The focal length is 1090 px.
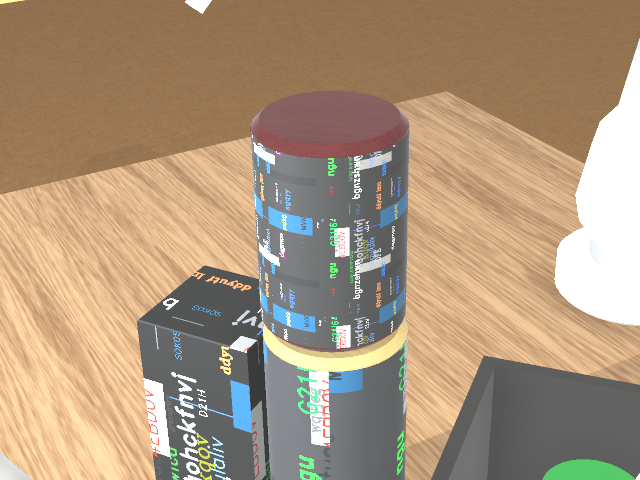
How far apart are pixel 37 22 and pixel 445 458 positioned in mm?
4207

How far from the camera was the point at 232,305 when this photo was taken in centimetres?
60.7

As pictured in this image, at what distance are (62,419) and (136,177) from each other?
17.32 inches

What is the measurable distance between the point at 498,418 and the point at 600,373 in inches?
8.22

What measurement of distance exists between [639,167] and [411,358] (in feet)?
0.796

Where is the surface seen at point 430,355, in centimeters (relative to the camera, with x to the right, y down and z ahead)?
(9.2, 9.7, 91.1)

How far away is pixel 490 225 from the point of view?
1.112m

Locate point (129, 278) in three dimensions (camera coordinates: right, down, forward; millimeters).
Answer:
(-181, 37, 1034)

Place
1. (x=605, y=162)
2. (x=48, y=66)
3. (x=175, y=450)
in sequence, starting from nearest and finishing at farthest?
(x=175, y=450) < (x=605, y=162) < (x=48, y=66)

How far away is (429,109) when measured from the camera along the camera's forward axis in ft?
4.573

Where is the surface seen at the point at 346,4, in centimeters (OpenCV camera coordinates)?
(11.3, -100.1, 463.4)

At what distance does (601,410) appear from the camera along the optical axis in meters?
0.676

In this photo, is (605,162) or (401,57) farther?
(401,57)

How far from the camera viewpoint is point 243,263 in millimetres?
1054

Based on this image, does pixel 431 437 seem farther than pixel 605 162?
No

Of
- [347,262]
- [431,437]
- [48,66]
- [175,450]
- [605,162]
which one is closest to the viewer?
[347,262]

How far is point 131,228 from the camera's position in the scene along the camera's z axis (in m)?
1.123

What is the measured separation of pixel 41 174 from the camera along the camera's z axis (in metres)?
3.185

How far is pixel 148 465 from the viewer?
2.610ft

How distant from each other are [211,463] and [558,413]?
0.224m

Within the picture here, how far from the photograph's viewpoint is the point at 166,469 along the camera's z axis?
0.641 m

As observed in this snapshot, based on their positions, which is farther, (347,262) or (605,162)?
(605,162)

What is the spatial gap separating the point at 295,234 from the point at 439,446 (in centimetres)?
35.9
